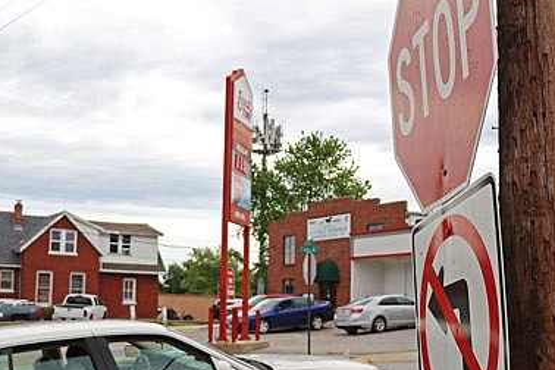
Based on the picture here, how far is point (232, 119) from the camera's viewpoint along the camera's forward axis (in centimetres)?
2335

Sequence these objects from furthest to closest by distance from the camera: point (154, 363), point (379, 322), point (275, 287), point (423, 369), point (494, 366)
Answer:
point (275, 287) > point (379, 322) > point (154, 363) > point (423, 369) > point (494, 366)

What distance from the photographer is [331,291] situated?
4776 cm

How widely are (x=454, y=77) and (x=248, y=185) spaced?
2258cm

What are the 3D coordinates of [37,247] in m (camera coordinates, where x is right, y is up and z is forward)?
(-15.25, -3.97, 56.22)

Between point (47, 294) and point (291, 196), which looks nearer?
point (47, 294)

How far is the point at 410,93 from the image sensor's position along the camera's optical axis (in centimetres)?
281

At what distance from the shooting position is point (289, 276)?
5360 centimetres

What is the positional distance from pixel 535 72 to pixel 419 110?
45 centimetres

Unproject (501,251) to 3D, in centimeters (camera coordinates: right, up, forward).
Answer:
(55, -16, 212)

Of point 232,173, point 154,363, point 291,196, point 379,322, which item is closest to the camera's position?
point 154,363

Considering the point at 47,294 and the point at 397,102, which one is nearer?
the point at 397,102

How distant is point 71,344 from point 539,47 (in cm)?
533

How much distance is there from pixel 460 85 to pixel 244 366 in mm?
5476

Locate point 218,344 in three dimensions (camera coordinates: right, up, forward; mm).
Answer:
(-1563, -4197, 23111)

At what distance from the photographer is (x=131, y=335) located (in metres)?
7.10

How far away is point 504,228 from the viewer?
2.39 meters

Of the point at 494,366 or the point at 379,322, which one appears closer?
the point at 494,366

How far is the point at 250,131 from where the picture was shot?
24979 millimetres

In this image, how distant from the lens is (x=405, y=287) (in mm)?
44792

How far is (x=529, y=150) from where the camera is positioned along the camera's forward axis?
2.35 m

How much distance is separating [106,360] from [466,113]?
16.9ft

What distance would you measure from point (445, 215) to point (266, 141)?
7329cm
